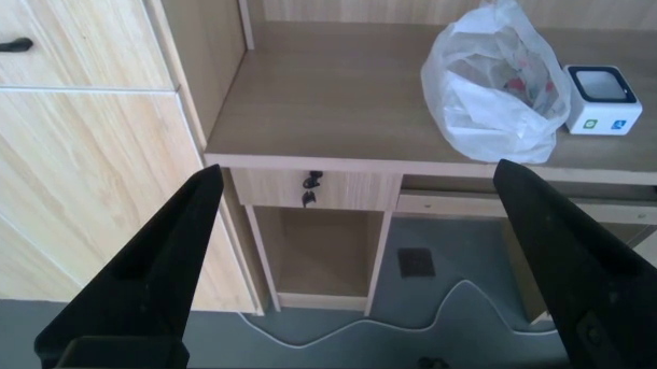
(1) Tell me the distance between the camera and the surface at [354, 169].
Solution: 0.520 m
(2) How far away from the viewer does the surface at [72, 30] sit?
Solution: 0.382 m
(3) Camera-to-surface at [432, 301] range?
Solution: 1.021 m
